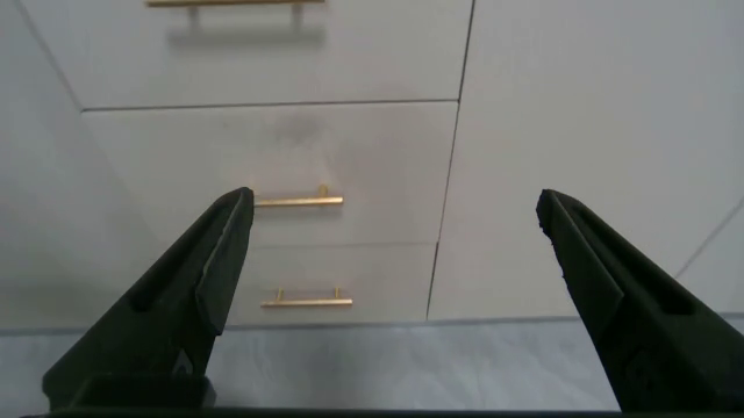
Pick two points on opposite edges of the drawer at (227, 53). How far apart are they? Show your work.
Physical span: about 35.4 cm
Opposite edges: (51, 53), (464, 53)
Span in the image = 464 - 51 = 413 px
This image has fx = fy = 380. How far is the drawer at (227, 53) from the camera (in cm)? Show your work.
Depth = focal length * physical span / span in the image = 380 * 35.4 / 413 = 32.6 cm
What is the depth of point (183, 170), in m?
0.41
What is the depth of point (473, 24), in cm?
31.5
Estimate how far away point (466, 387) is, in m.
0.64
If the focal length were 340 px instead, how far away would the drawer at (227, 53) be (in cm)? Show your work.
Depth = focal length * physical span / span in the image = 340 * 35.4 / 413 = 29.1 cm
